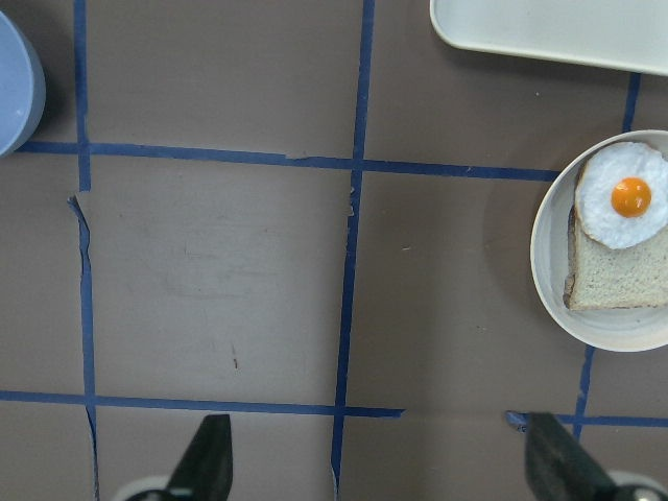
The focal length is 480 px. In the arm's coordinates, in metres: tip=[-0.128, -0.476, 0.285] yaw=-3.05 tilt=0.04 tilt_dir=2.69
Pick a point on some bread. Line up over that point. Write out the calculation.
Bread: pixel (606, 277)
Where the gripper would land: (340, 271)
Gap right in the image: about 0.241 m
Gap up in the image: about -0.008 m
Image right, in the arm's axes = (cos(yaw), sin(yaw)) = (cos(-3.05), sin(-3.05)) = (-0.996, -0.091)
Image up, in the arm's axes = (-sin(yaw), cos(yaw)) = (0.091, -0.996)
Move = gap right * image right + gap up * image up = 0.241 * (-0.996, -0.091) + (-0.008) * (0.091, -0.996) = (-0.241, -0.014) m
Target = tip + move = (-0.128, -0.476) + (-0.241, -0.014) = (-0.369, -0.490) m
Length of the move = sqrt((-0.241)^2 + (-0.014)^2) = 0.241 m
Lined up to begin with (within 0.02 m)? 0.241 >= 0.02, so no
